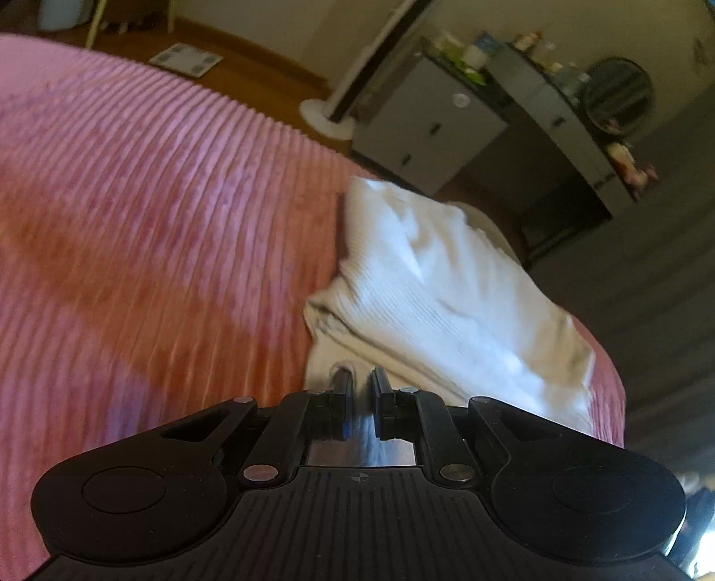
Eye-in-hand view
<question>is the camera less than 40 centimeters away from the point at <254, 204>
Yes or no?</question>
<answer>yes</answer>
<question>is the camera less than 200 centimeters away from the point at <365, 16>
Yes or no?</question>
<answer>yes</answer>
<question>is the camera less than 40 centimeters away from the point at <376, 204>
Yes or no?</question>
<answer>yes</answer>
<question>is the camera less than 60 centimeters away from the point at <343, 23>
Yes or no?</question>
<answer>no</answer>
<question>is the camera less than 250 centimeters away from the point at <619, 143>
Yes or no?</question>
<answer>yes</answer>
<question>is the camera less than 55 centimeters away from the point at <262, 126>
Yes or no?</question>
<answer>yes</answer>
